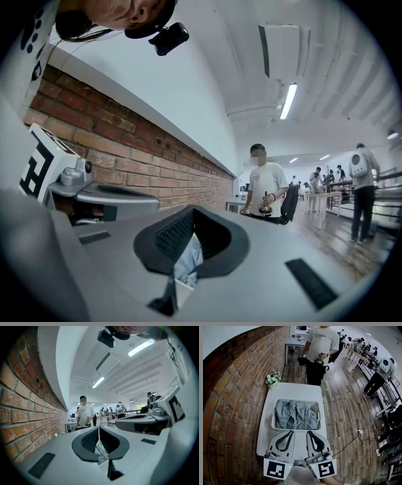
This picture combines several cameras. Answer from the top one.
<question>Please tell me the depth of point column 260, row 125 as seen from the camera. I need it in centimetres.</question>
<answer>I'd estimate 272.1 cm.</answer>
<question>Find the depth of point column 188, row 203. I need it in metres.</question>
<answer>Somewhere near 0.734 m.</answer>
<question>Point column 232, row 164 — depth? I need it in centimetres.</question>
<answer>Approximately 197.9 cm.</answer>
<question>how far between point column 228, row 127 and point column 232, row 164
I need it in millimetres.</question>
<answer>Somewhere around 848 mm.</answer>
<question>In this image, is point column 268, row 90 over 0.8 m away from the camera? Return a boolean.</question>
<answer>true</answer>
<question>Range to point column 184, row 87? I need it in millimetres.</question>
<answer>Maybe 532 mm.</answer>
